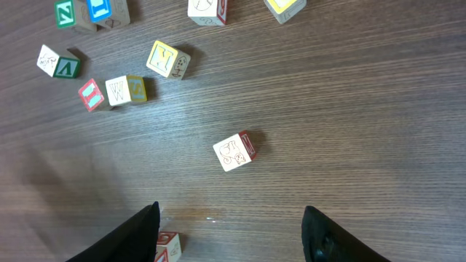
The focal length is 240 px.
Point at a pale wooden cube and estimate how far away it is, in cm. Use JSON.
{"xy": [206, 10], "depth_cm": 22.6}
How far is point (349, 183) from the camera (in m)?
0.234
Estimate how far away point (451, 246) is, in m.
0.216
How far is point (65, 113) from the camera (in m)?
0.333
